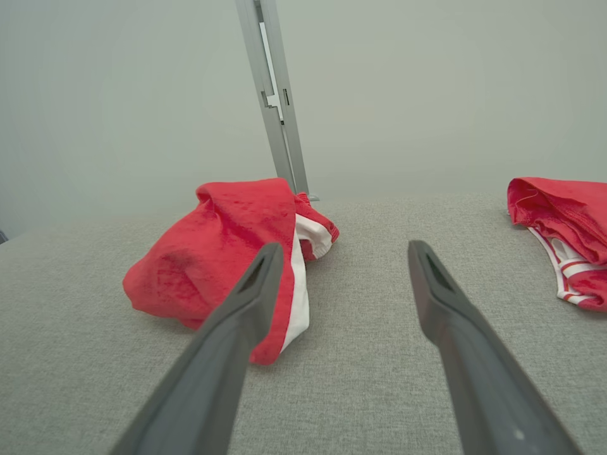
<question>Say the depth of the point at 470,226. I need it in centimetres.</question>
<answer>Depth: 34.0 cm.</answer>
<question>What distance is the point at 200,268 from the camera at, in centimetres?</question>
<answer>22.6 cm.</answer>
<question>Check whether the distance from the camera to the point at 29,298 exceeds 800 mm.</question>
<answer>no</answer>
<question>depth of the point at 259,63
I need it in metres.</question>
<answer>0.693 m, roughly.</answer>
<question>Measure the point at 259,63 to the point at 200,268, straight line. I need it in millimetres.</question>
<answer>Best guess: 608 mm.</answer>
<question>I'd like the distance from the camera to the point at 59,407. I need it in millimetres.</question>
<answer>241 mm, roughly.</answer>
